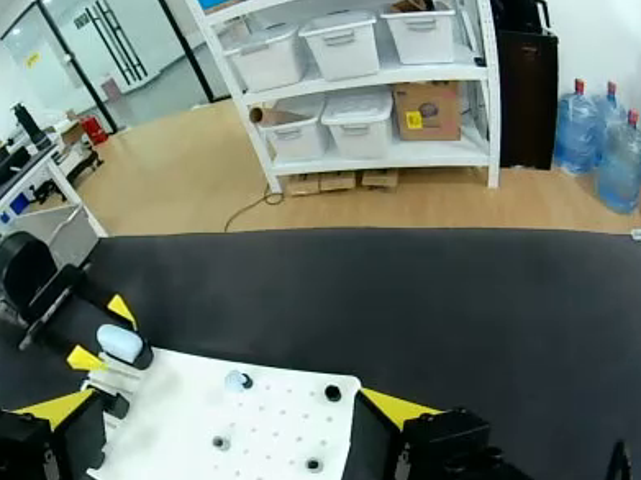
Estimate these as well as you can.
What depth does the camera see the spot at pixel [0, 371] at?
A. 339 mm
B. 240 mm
A.
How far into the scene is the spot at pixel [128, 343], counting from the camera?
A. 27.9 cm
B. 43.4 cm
A.
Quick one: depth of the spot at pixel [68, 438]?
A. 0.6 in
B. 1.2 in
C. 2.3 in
C.
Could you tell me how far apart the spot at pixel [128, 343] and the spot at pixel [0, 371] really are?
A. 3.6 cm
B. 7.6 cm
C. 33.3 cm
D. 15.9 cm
C.
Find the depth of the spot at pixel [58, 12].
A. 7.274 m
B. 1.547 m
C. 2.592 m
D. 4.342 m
C.
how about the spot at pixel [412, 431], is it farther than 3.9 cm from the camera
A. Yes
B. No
A.
